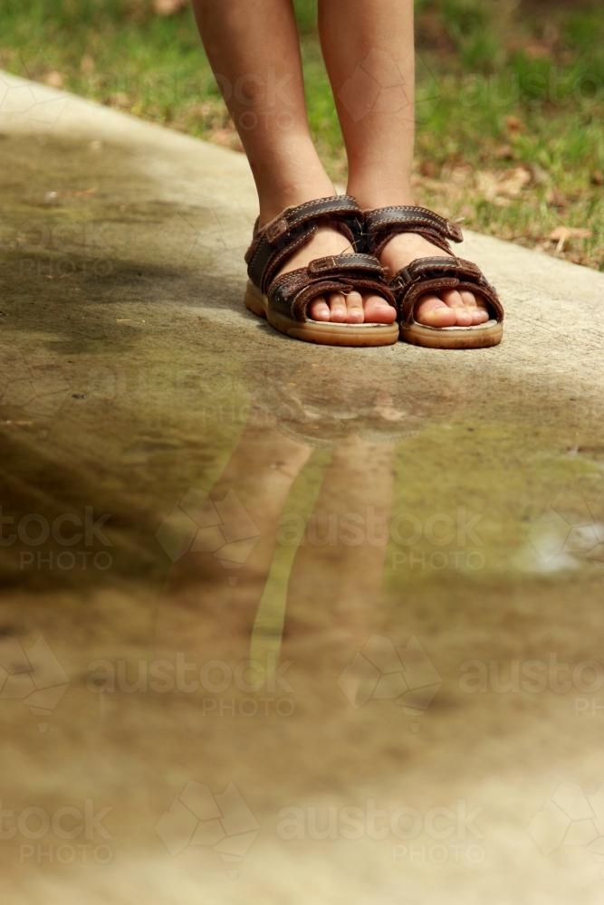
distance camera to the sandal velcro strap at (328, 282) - 4.6 feet
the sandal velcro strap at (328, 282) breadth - 0.1 feet
